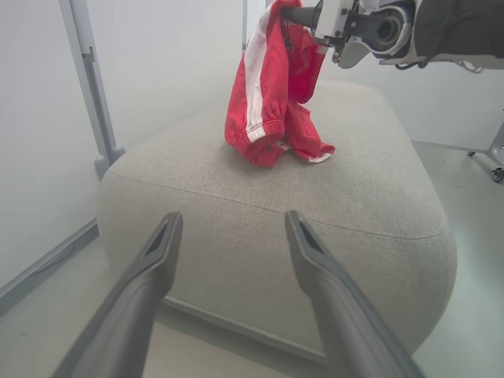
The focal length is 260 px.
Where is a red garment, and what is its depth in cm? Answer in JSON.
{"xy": [269, 104], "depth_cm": 29.3}
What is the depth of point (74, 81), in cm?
59.8
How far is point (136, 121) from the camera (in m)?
0.822
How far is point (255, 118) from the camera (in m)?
0.305
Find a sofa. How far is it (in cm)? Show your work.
Location: (374, 174)
Edges: (98, 223), (446, 215)
Span in the image = sqrt((446 - 98)^2 + (223 - 215)^2) = 348 px
Real span ≈ 53.5 cm
Distance = focal length * real span / span in the image = 260 * 53.5 / 348 = 40.0 cm
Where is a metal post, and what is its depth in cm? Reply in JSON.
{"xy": [85, 78], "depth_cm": 62.4}
